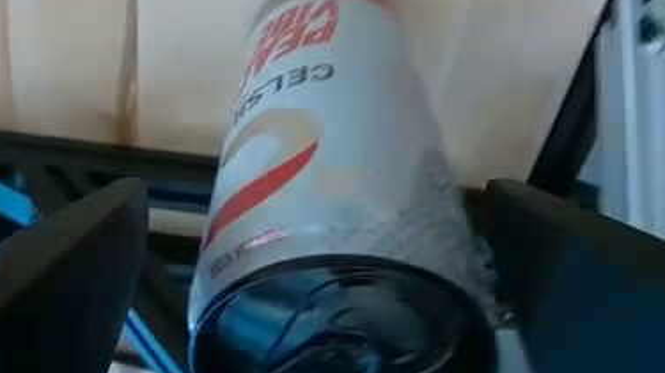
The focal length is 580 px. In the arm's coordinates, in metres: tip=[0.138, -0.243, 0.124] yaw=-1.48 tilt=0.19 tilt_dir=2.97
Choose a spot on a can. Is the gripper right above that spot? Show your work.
Can: at (341, 295)
Spot straight below the gripper: (325, 206)
Error right in the image ≈ 0.003 m
Error up in the image ≈ -0.003 m
Image right, in the arm's axes = (cos(yaw), sin(yaw)) = (cos(-1.48), sin(-1.48)) = (0.091, -0.996)
Image up, in the arm's axes = (-sin(yaw), cos(yaw)) = (0.996, 0.091)
Move = error right * image right + error up * image up = 0.003 * (0.091, -0.996) + (-0.003) * (0.996, 0.091) = (-0.003, -0.003) m
Target = tip + move = (0.138, -0.243) + (-0.003, -0.003) = (0.135, -0.246) m
Distance to move = sqrt((-0.003)^2 + (-0.003)^2) = 0.004 m
Lined up (within 0.02 m)? 0.004 < 0.02, so yes
